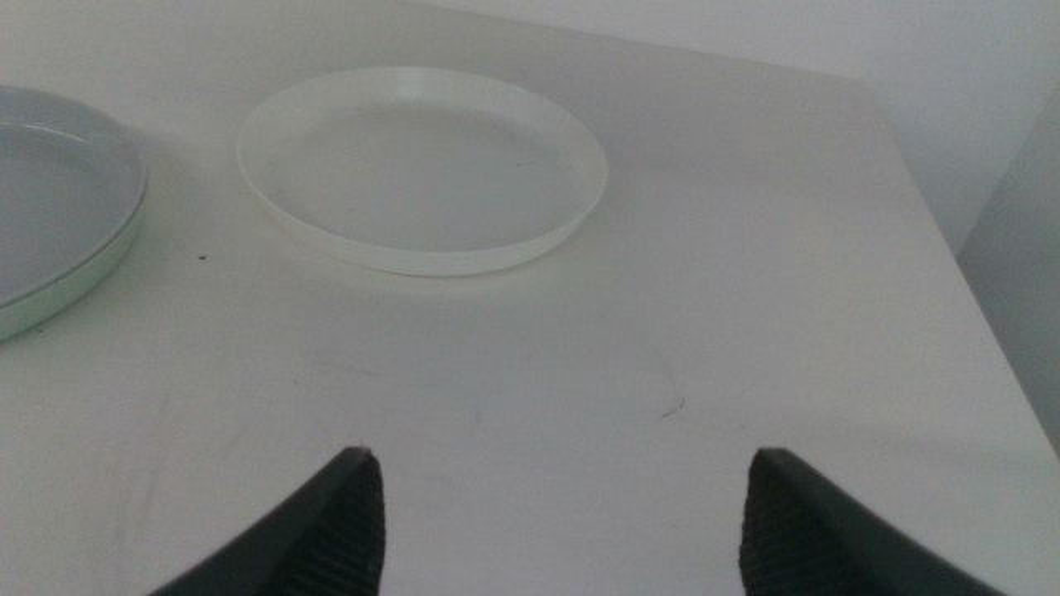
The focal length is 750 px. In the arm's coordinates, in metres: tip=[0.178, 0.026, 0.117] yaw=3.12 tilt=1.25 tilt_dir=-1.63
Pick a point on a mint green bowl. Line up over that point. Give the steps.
Mint green bowl: at (116, 235)
Spot straight below the gripper: below the picture
Offset right in the picture ≈ -0.170 m
Offset up in the picture ≈ 0.189 m
Picture right, in the arm's axes = (cos(yaw), sin(yaw)) = (cos(3.12), sin(3.12)) = (-1.000, 0.022)
Picture up, in the arm's axes = (-sin(yaw), cos(yaw)) = (-0.022, -1.000)
Move = offset right * picture right + offset up * picture up = -0.170 * (-1.000, 0.022) + 0.189 * (-0.022, -1.000) = (0.166, -0.193) m
New position = tip + move = (0.178, 0.026) + (0.166, -0.193) = (0.344, -0.167) m
Length of the move = sqrt(0.166^2 + (-0.193)^2) = 0.255 m
Lined up already (within 0.02 m)? 0.255 >= 0.02, so no
